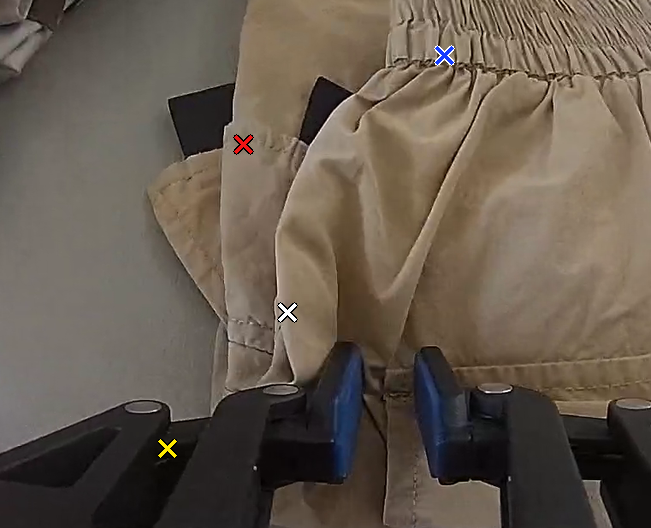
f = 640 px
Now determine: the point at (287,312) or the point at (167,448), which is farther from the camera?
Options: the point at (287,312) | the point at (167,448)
the point at (287,312)
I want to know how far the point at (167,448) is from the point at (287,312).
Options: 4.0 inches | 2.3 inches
2.3 inches
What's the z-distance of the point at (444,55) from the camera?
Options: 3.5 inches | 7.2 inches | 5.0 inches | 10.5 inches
7.2 inches
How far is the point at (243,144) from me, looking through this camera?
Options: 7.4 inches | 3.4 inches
7.4 inches
